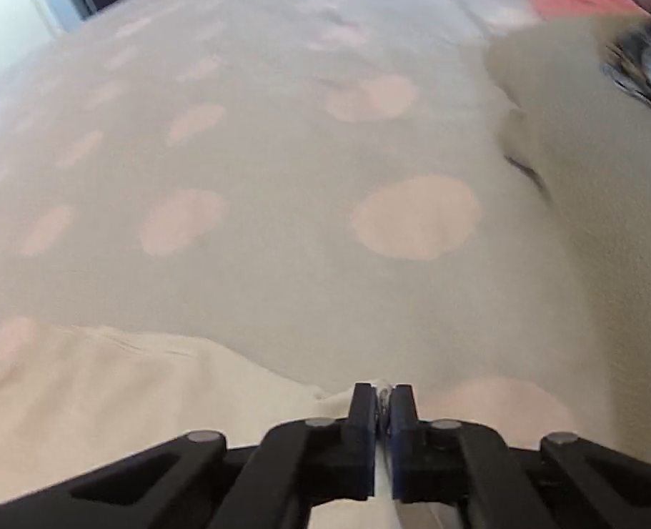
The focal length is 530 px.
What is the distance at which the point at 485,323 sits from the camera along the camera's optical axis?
0.806 feet

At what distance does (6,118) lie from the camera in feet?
2.819

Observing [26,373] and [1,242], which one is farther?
[1,242]

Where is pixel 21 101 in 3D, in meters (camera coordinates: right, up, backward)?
(-0.605, 0.316, -0.892)

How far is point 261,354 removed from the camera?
0.921 ft

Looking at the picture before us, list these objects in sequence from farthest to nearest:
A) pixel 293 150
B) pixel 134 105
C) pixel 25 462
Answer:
pixel 134 105, pixel 293 150, pixel 25 462

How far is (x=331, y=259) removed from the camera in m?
0.311

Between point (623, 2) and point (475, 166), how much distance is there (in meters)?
0.259

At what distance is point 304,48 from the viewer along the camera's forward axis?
53.8 centimetres

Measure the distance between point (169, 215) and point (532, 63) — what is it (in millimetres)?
284

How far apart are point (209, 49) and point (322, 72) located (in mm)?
243

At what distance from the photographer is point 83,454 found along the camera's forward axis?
272 millimetres

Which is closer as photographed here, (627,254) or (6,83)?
(627,254)

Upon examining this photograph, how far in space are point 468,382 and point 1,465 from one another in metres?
0.297

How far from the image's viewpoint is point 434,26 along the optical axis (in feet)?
1.579

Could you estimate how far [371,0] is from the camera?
58.1cm

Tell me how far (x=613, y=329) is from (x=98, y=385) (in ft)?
0.933

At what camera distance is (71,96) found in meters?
0.754

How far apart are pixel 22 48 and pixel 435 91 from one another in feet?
7.546

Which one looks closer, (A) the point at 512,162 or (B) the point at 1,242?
(A) the point at 512,162

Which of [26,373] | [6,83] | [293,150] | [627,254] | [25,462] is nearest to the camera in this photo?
[627,254]

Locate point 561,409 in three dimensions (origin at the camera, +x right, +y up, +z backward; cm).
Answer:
(9.8, -6.2, -20.3)

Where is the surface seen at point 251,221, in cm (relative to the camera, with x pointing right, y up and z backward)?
(-5.0, 2.9, -36.2)
